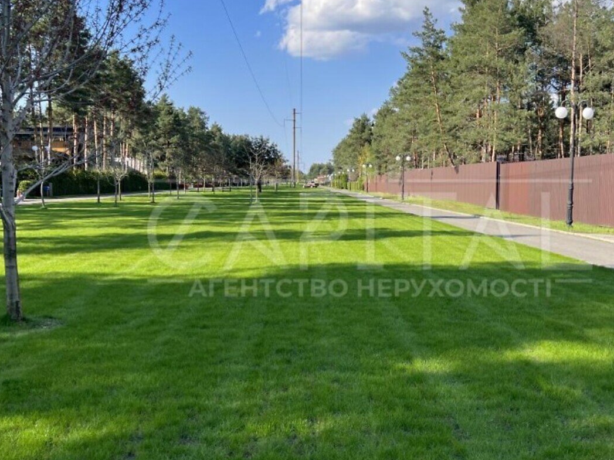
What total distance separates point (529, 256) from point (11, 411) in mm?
10386

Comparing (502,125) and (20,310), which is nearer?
(20,310)

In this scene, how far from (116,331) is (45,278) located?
403 cm

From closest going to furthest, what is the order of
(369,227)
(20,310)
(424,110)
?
(20,310) → (369,227) → (424,110)

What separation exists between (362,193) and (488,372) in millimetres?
68117

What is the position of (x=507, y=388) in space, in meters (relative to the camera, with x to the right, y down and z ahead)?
(1.58, 1.25, 4.11)

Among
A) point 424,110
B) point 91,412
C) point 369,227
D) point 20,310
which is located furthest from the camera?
point 424,110

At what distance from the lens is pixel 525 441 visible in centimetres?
326

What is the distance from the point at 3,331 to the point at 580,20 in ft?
114

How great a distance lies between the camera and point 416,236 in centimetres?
1606

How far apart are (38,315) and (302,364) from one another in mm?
3738

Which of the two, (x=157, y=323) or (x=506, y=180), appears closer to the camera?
(x=157, y=323)

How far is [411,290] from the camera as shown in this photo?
8216 mm

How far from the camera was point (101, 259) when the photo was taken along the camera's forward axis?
1148cm

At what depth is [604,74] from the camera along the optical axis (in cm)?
3318

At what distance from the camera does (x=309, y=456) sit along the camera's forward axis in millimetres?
3203

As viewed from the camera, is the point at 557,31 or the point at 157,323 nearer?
the point at 157,323

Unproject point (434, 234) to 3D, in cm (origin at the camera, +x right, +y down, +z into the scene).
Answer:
(409, 13, 1693)

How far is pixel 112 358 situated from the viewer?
5199 millimetres

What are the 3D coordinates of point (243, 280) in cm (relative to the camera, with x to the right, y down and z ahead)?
(-104, 84, 923)

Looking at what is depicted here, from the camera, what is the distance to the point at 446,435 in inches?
133

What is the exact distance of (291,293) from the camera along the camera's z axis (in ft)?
26.7

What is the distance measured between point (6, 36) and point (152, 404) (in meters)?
4.41
